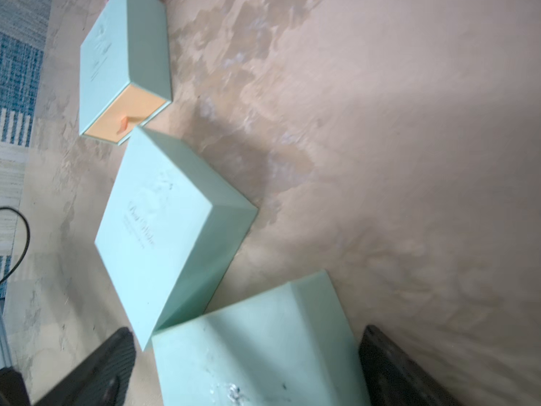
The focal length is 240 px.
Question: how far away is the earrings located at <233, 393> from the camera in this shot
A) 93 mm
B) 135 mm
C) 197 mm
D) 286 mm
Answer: A

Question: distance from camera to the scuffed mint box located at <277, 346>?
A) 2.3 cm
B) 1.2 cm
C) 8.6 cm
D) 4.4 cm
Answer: C

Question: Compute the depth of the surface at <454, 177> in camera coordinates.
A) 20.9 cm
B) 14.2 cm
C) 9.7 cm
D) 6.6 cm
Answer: C

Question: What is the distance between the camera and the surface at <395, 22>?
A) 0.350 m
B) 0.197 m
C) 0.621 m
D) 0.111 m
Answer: D

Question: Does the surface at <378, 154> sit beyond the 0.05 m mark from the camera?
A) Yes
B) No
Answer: A

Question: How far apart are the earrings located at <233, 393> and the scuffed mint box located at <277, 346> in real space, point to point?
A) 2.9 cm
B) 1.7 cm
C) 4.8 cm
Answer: A

